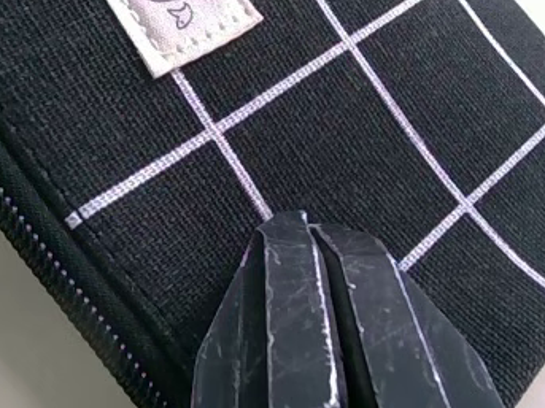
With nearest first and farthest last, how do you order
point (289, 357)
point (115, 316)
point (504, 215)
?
point (289, 357) < point (115, 316) < point (504, 215)

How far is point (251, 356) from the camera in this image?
65 millimetres

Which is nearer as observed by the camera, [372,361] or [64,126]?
[372,361]

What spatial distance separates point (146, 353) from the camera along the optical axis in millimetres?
86

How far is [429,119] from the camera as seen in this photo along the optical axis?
0.409 ft

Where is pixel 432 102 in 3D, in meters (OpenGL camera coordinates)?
(0.032, 0.021, -0.126)

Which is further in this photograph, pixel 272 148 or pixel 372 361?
pixel 272 148

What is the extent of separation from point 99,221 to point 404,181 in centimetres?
5.7

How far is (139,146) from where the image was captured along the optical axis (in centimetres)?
9.4

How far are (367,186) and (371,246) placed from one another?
0.032 meters

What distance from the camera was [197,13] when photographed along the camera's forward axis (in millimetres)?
106

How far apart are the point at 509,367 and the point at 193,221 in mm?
63

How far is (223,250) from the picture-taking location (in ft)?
0.312

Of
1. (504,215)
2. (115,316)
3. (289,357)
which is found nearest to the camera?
(289,357)

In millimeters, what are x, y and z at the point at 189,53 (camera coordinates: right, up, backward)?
(-14, 25, -104)

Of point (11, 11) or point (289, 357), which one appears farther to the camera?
point (11, 11)

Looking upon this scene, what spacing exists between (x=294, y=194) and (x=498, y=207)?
0.045m

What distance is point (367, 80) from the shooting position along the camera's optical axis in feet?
0.396

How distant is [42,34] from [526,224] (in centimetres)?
9.6

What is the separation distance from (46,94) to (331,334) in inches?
2.10

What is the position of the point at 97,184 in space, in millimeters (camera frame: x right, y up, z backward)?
(-25, 3, -89)

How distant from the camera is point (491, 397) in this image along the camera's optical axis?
0.064m

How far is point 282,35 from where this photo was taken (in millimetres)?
114
